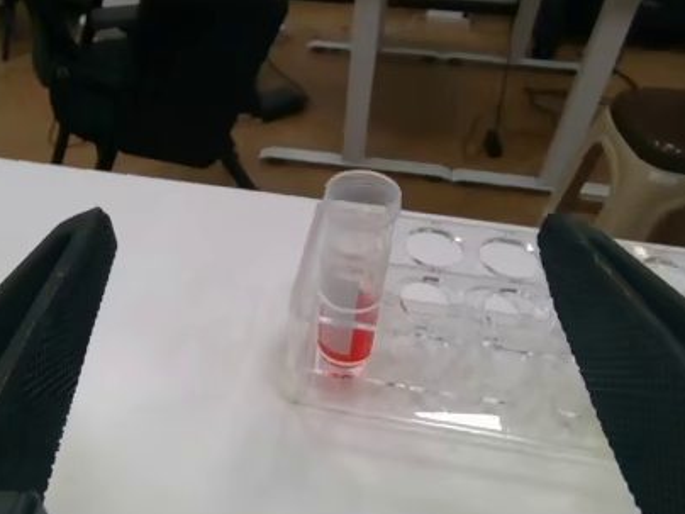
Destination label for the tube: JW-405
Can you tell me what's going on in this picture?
A clear tube with some red liquid in it stands in a transparent rack on a white table, between two dark gripper fingers, with chairs and table legs in the background.
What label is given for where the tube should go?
JW-405
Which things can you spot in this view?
Tube, clear rack, white table, gripper fingers, black chair, stool, table legs
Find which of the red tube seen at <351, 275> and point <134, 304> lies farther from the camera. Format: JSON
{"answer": "point <134, 304>"}
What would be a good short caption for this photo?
Tube of red liquid in a clear rack
